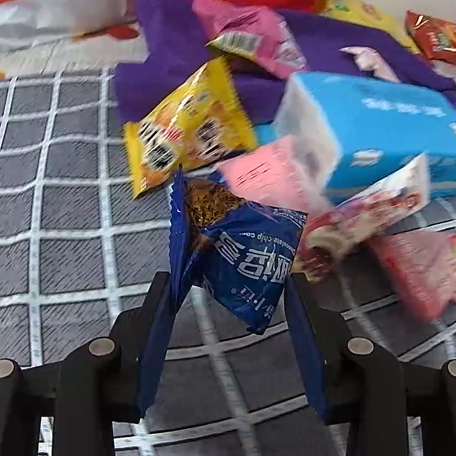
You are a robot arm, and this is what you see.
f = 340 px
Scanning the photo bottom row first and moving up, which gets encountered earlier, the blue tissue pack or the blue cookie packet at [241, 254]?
the blue cookie packet
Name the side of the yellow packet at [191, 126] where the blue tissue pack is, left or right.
right
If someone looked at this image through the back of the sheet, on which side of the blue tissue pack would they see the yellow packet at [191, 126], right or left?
right
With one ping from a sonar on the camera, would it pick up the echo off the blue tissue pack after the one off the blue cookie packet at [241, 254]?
yes
